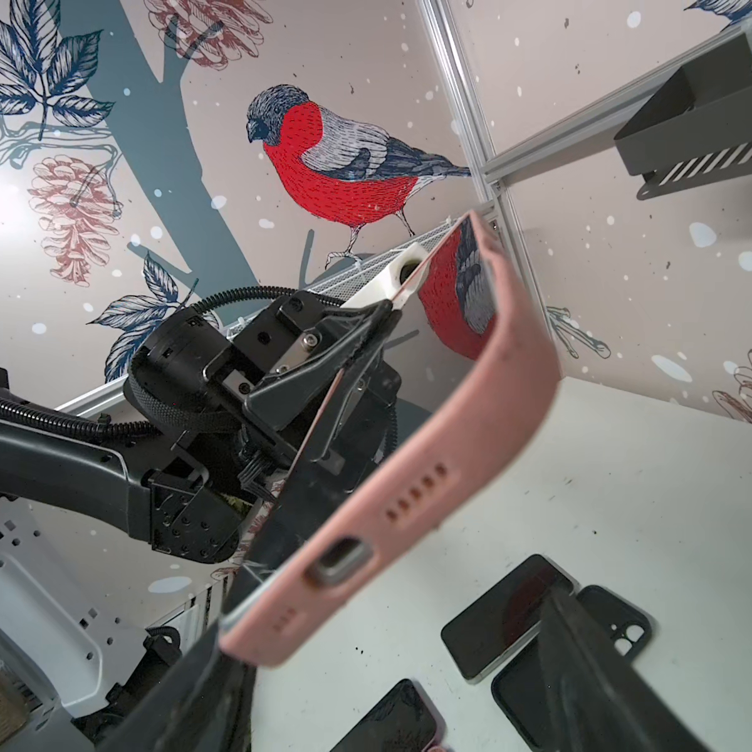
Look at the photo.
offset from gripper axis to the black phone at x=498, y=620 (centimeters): right by 10.7, down by 34.4
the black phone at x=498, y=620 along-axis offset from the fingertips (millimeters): 231
